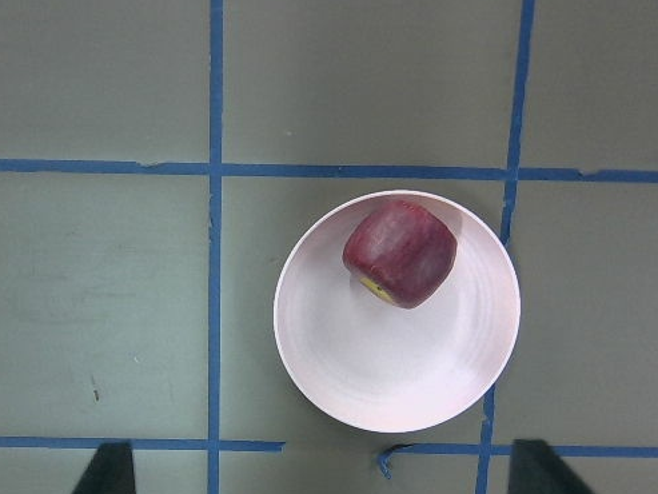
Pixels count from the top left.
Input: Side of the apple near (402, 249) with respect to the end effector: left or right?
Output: right
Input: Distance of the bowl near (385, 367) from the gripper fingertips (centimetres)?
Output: 37.5 cm from the fingertips.
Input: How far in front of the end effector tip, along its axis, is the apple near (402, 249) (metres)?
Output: 0.290 m forward.
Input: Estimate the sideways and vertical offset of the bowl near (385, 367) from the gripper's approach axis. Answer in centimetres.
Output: Move the gripper 7.3 cm right and 8.8 cm down.
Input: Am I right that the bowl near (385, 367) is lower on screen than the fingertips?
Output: No.
